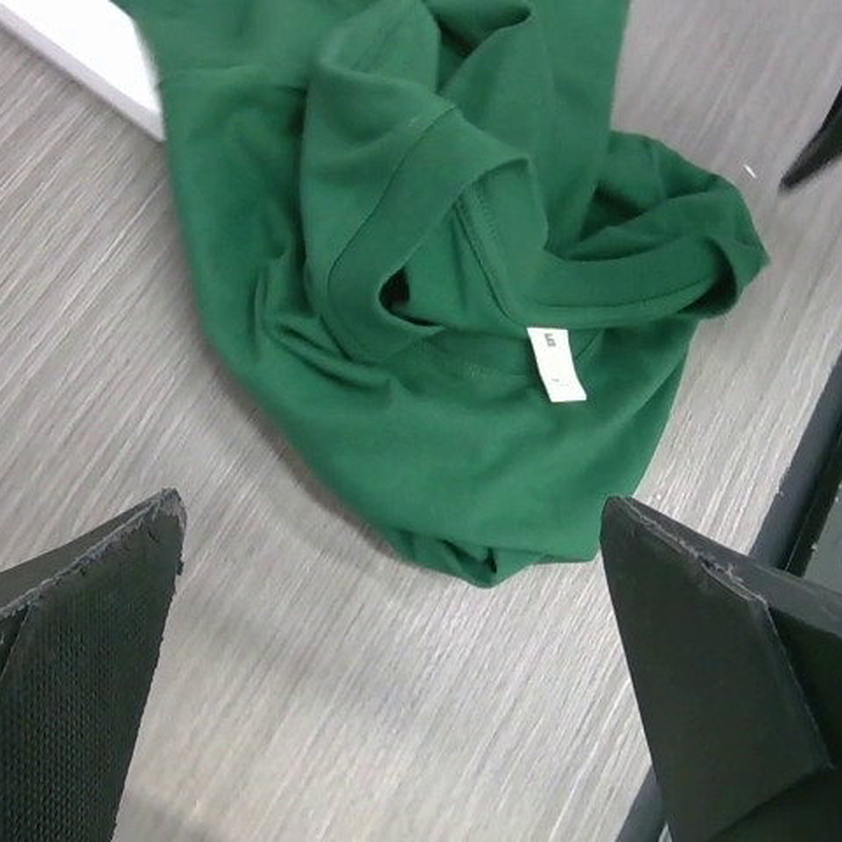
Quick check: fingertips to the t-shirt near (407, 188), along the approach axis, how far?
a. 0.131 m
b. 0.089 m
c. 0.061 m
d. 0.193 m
a. 0.131 m
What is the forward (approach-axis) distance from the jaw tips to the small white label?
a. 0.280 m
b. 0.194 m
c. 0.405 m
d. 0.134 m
d. 0.134 m
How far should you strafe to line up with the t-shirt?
0.002 m right.
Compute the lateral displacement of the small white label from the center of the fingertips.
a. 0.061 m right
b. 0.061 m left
a. 0.061 m right
